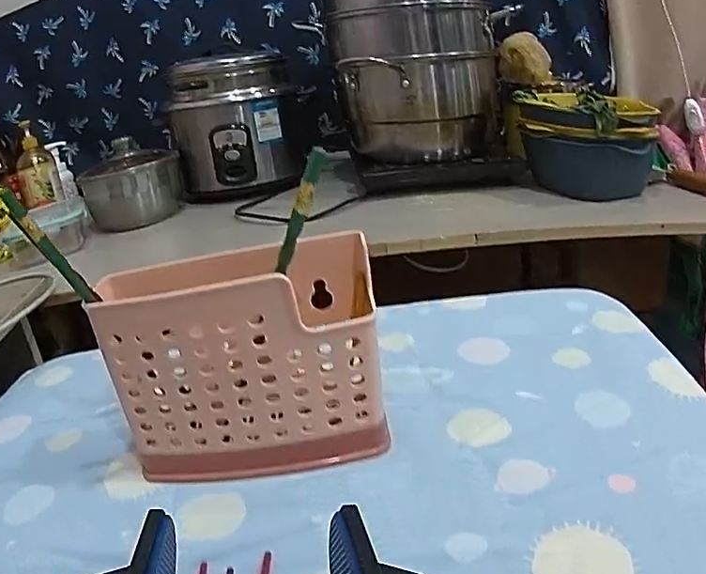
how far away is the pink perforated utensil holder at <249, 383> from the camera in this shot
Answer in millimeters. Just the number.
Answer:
370
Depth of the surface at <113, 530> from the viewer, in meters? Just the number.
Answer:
0.348
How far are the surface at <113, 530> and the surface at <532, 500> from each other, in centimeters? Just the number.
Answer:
28.2
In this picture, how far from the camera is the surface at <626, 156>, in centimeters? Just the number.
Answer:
79.7
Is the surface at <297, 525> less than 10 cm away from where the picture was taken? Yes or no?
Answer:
no
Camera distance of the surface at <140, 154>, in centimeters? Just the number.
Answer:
95.5
